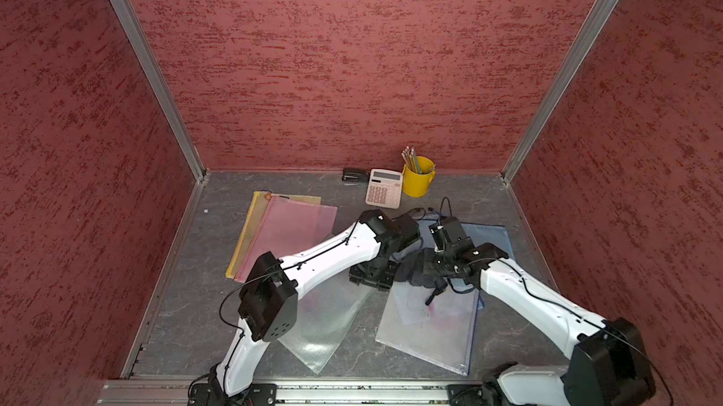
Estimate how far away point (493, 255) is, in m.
0.598
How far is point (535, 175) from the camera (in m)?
1.114
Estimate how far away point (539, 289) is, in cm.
51.4
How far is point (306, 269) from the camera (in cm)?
51.8
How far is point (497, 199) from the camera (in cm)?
117.7
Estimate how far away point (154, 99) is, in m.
0.980
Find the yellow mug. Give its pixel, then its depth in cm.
(415, 183), 112.3 cm
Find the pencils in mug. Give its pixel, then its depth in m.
(409, 156), 1.056 m
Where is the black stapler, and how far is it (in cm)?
(350, 176), 120.4 cm
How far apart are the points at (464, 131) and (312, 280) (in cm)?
84.4
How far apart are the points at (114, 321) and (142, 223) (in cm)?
26.2
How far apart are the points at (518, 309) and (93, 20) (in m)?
1.059
